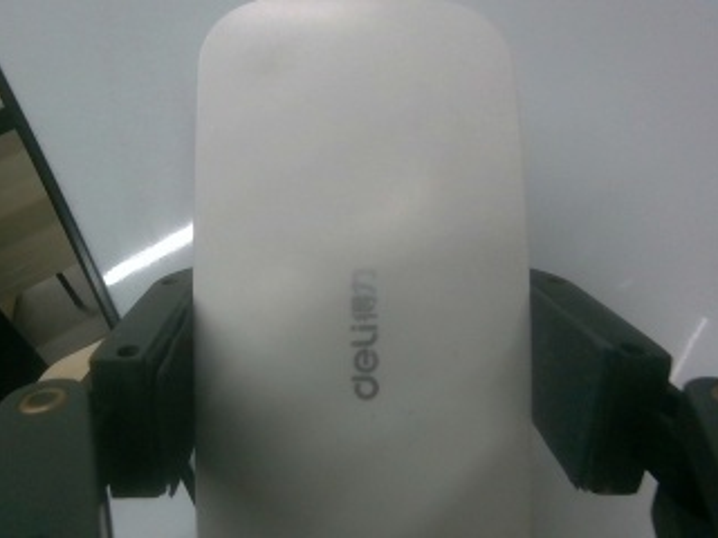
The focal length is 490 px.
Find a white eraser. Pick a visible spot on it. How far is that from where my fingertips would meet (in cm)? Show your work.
Where the fingertips would meet: pixel (351, 301), depth ≈ 11.4 cm
White eraser: pixel (364, 357), depth ≈ 8.6 cm
Forward = object depth - fingertip depth = 8.6 - 11.4 = -2.8 cm
Right of the fingertips ≈ 0.0 cm
Down from the fingertips ≈ 0.8 cm
Straight-line distance = sqrt(forward^2 + right^2 + down^2) = sqrt((-2.8)^2 + 0.0^2 + 0.8^2) = 2.9 cm
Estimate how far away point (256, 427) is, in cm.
8.5
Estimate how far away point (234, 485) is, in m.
0.09
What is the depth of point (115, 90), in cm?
11.6
